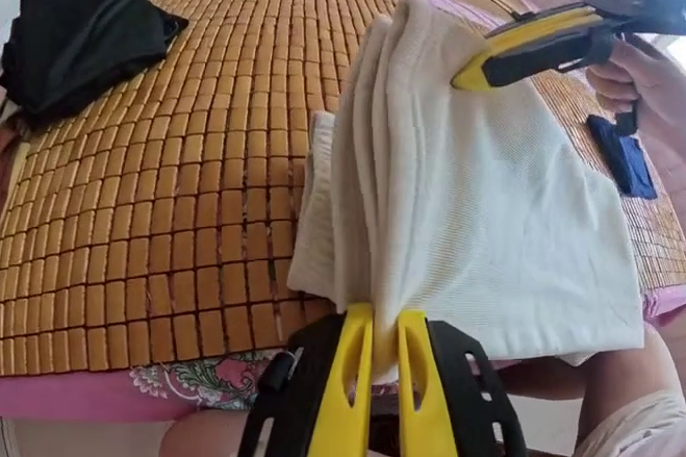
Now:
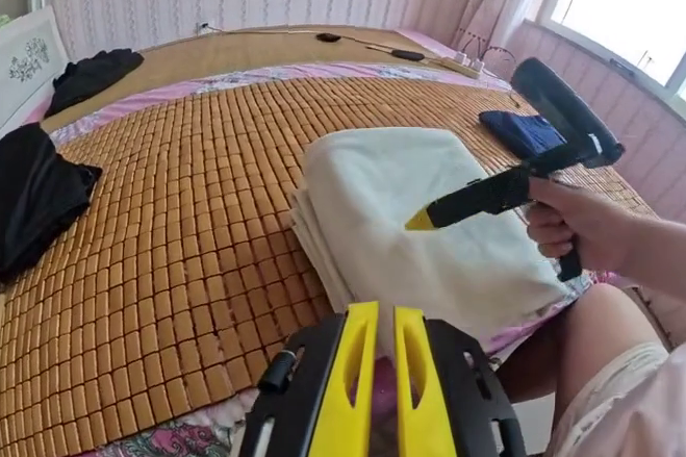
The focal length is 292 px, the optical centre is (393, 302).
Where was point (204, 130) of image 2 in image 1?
[320, 17]
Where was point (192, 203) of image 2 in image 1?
[303, 92]
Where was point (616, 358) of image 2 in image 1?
[647, 395]
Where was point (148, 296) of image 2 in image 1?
[235, 187]
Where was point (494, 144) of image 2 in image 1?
[595, 150]
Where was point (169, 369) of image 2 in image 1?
[255, 286]
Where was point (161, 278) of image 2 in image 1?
[257, 170]
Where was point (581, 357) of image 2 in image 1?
[616, 382]
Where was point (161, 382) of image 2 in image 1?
[242, 301]
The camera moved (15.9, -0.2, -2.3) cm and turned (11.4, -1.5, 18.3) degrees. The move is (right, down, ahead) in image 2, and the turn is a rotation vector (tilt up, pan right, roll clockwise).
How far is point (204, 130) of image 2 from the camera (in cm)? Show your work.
Same point in image 1: (320, 17)
Lens distortion: too large to triangulate
Depth: about 56.0 cm
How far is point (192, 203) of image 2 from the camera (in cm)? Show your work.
Same point in image 1: (303, 92)
Lens distortion: too large to triangulate
Depth: about 43.8 cm
